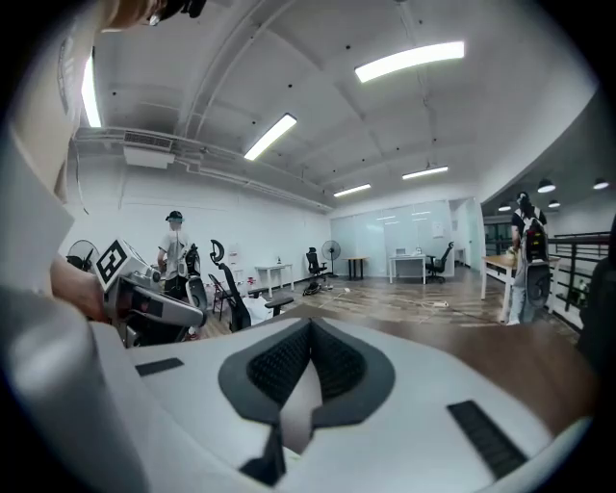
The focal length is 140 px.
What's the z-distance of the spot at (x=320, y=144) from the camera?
approx. 129.2 in
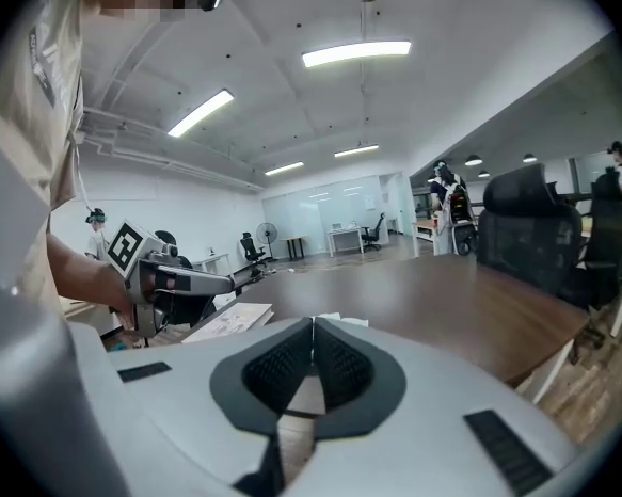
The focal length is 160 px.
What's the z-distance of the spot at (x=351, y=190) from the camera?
approx. 198.0 in
